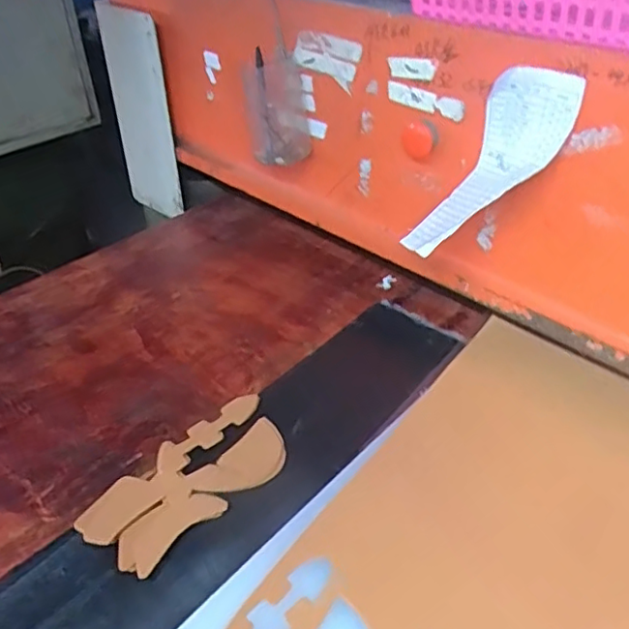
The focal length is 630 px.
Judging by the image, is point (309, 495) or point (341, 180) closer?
point (309, 495)

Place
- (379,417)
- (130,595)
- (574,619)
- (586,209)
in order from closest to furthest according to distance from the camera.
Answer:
(574,619) → (130,595) → (586,209) → (379,417)

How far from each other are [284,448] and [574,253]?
33.4cm

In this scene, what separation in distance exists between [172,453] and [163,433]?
44 millimetres

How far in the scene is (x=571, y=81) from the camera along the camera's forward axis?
1.738 ft

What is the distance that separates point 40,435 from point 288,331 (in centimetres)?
30.1

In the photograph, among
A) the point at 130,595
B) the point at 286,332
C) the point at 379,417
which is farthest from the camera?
the point at 286,332

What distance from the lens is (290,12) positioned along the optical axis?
2.449 feet

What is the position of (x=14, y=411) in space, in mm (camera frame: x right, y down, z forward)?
(-331, 107, 697)

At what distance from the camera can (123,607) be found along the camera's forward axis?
0.51 metres

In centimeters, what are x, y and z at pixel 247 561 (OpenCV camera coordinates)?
(-5.4, 19.9, 50.8)

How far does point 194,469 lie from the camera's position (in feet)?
2.00

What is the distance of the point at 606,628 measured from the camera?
0.44 m

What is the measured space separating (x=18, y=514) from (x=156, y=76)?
712 millimetres

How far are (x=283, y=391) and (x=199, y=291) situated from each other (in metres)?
0.24

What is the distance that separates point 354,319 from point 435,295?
0.12 metres

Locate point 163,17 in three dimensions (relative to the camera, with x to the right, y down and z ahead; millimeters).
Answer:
(-217, -425, 905)

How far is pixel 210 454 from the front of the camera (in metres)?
0.62

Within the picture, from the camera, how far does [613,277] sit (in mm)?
575

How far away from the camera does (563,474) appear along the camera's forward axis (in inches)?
21.92

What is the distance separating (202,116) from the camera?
991 millimetres

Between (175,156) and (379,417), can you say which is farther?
(175,156)

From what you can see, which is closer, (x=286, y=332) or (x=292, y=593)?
(x=292, y=593)
